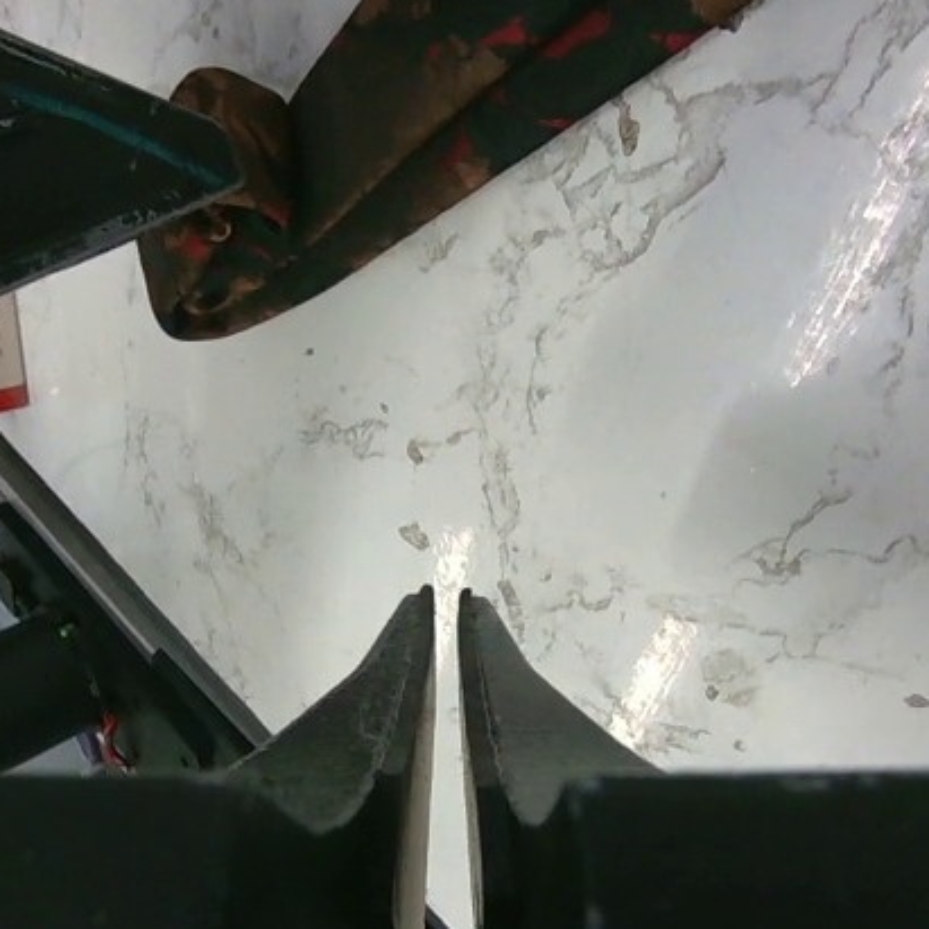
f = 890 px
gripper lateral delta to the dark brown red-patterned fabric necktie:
Right: 0.5 centimeters
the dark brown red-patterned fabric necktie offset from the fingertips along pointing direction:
8.2 centimeters
